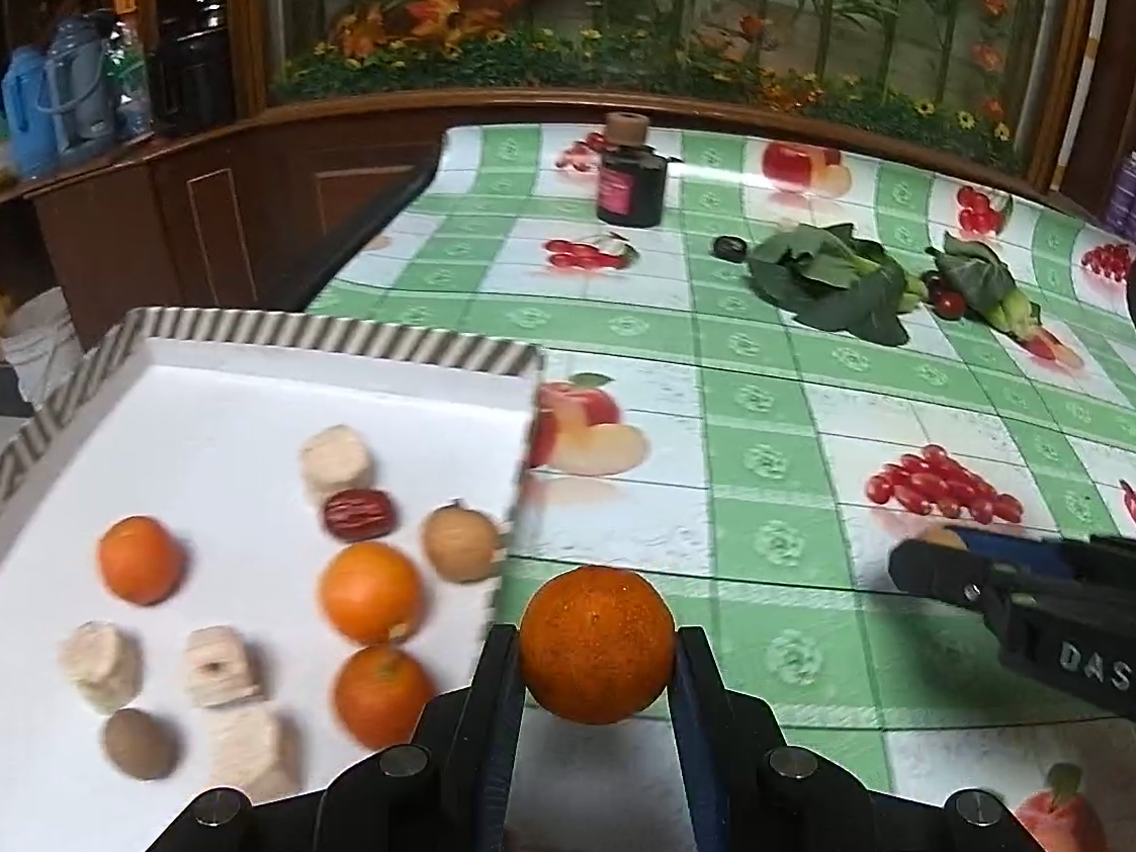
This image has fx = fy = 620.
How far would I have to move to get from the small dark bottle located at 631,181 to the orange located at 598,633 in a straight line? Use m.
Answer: 0.431 m
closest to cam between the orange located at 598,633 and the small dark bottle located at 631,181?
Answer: the orange
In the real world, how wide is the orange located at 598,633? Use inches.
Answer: 1.1 in
